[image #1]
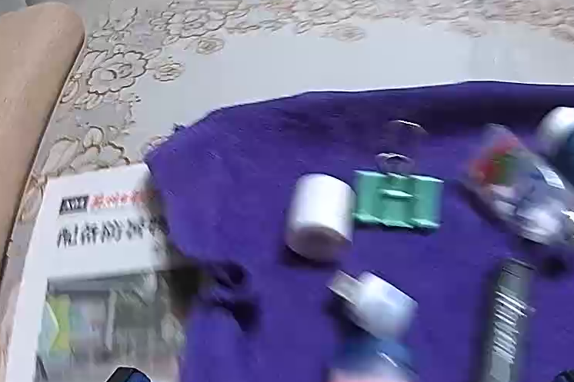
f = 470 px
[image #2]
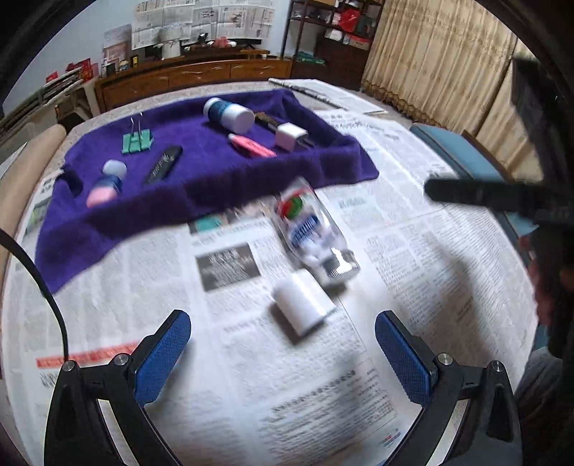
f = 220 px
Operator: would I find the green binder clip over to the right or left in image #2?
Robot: left
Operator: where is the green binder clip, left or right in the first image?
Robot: right
